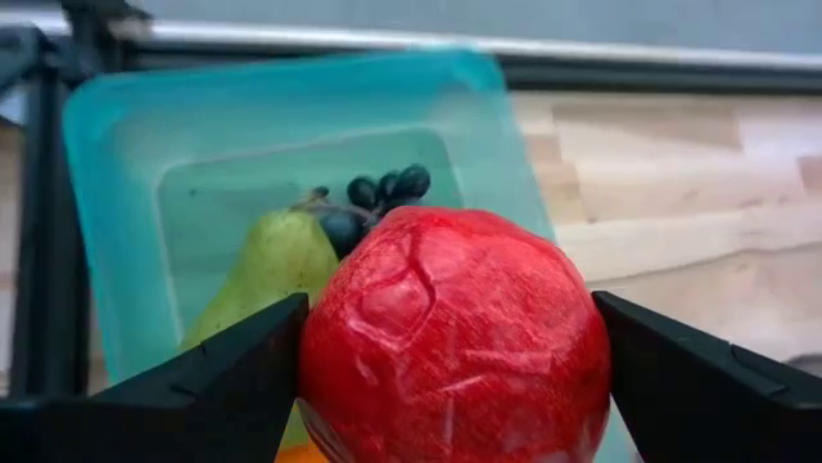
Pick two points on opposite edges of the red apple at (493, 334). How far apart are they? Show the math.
Real size ≈ 6.5 cm
Edges: (302, 334), (606, 334)
Size in pixels = 606 − 302 = 304 px
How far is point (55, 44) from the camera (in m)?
0.209
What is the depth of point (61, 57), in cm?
20.6
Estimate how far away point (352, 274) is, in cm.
8.9
